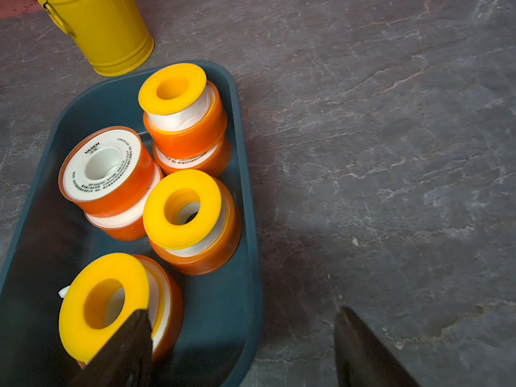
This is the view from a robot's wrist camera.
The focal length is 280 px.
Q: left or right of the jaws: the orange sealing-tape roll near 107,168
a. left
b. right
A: a.
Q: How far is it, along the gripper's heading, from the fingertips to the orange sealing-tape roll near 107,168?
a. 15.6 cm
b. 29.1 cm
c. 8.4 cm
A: a.
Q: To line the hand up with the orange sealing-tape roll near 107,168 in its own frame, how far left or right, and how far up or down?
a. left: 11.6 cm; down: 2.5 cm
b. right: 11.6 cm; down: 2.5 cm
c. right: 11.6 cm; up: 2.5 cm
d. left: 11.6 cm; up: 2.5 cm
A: a.
